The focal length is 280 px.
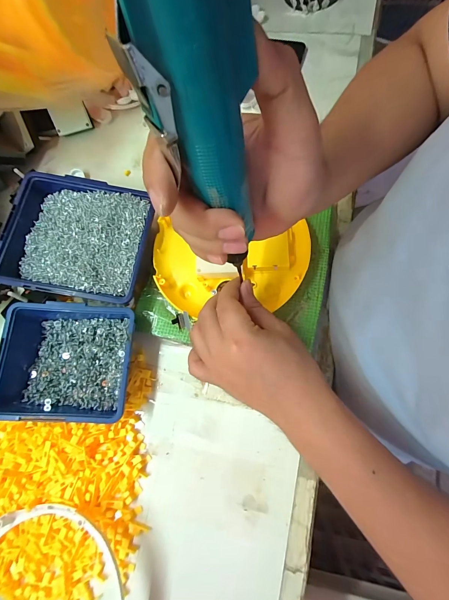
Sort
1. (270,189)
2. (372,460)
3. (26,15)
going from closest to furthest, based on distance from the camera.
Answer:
1. (270,189)
2. (372,460)
3. (26,15)

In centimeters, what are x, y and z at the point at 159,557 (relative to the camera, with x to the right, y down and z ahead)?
(-6.7, 26.6, 30.0)

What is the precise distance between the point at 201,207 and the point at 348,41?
0.495 m

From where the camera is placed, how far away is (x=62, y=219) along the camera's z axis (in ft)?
1.118

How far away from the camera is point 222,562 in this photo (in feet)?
0.960

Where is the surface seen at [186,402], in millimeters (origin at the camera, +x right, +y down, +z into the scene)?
(-45, 118, 328)

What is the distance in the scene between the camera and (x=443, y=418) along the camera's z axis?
0.196 m

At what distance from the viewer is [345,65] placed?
0.416 m

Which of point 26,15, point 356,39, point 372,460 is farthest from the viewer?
point 356,39

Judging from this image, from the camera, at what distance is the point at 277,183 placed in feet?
0.546

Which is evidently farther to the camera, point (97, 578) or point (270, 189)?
point (97, 578)

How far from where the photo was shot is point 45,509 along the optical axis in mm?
298

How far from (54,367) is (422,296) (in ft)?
1.256

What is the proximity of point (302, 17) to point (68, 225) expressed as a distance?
1.704 feet

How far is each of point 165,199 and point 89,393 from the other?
26.3cm

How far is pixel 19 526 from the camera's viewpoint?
0.299 metres

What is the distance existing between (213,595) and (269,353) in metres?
0.259

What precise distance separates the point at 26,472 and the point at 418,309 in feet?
1.361

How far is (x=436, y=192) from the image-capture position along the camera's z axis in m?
0.201

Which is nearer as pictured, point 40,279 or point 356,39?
point 40,279

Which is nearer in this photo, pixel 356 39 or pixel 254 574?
pixel 254 574

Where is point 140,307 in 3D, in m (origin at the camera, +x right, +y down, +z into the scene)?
(-0.105, 0.008, 0.348)

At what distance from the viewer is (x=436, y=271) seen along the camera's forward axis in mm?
206
